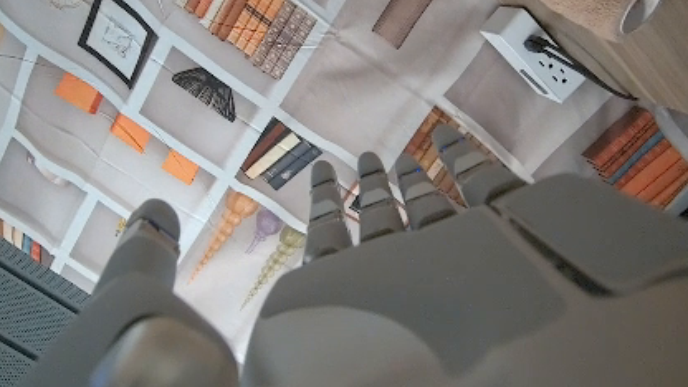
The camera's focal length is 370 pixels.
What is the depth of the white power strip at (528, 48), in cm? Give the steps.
Actual size ≈ 15.2 cm
Edge pixels: (494, 12), (570, 93)
Apparent size = √((570 − 494)² + (93 − 12)²) = 111 px
Distance from the camera = focal length × actual size ÷ apparent size = 370 × 15.2 ÷ 111 = 50.7 cm
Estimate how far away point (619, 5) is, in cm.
26.1
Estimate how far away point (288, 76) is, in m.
0.589
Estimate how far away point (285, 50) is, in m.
0.578
